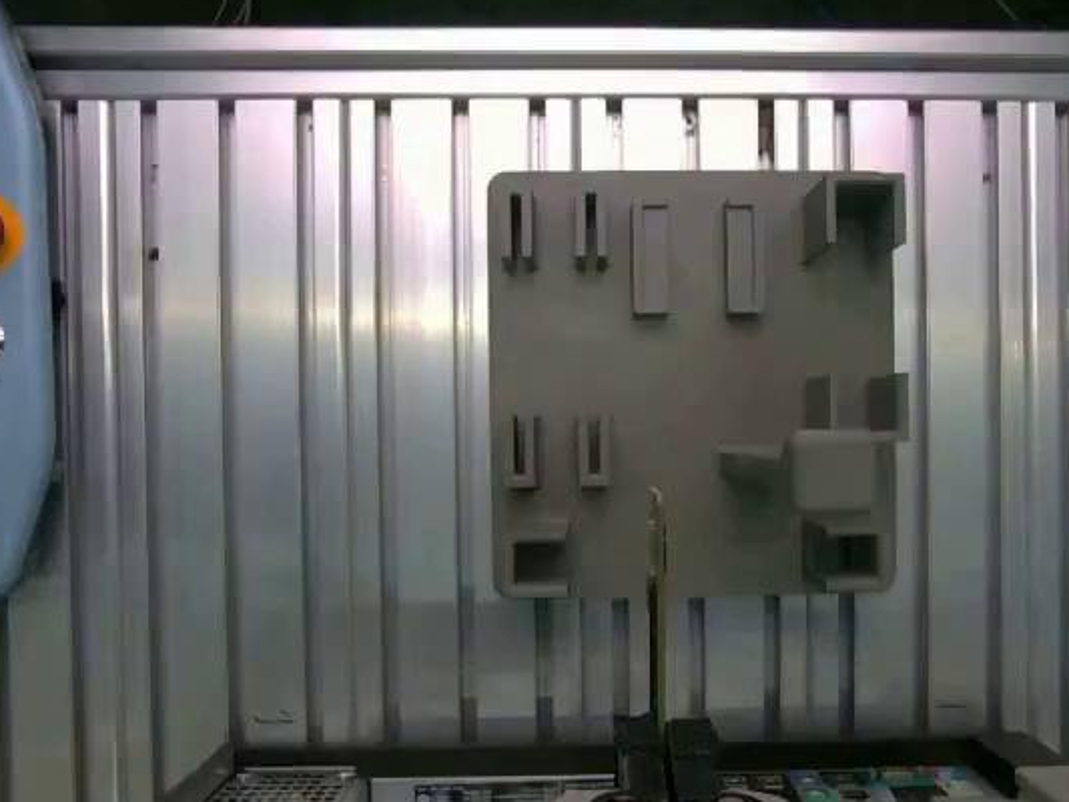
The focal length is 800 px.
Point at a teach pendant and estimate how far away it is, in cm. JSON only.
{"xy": [3, 317], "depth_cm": 36.9}
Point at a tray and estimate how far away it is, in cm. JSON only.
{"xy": [694, 297], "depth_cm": 40.5}
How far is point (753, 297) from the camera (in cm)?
39.6
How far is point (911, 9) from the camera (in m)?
1.237
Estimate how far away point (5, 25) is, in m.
0.375
